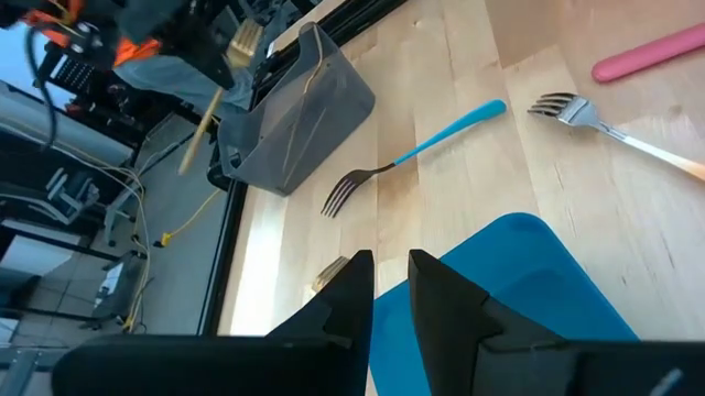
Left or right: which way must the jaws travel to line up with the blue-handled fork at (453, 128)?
right

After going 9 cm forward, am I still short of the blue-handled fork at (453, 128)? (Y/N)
Y.

